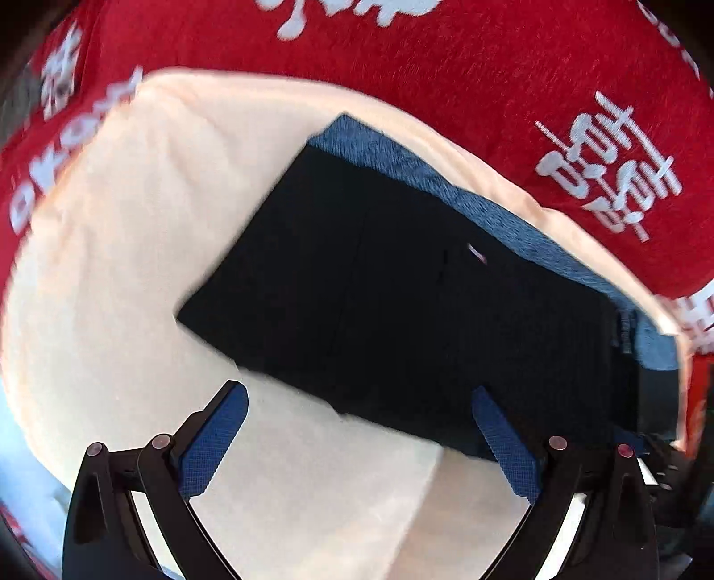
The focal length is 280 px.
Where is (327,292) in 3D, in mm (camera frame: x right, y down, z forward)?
(-18, -8, 167)

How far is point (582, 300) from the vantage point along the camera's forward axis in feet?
0.655

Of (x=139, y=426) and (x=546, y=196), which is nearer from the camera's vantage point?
(x=139, y=426)

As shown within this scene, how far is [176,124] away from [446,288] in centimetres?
29.5

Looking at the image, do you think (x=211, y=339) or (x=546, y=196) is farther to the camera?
(x=546, y=196)

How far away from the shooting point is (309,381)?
0.154 meters

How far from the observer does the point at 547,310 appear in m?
0.191

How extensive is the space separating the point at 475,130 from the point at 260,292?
0.863 feet

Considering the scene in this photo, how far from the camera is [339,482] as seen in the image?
0.148 meters

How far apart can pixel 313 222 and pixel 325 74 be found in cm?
19.4

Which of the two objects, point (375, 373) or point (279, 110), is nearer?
point (375, 373)

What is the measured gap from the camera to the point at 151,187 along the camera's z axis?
0.167m

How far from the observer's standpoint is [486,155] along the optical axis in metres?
0.247

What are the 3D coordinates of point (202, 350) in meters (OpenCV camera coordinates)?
(-0.097, 0.029, 0.151)

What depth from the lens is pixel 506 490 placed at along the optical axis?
164mm

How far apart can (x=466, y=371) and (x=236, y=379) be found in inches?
5.81

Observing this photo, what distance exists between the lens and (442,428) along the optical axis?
0.523 feet
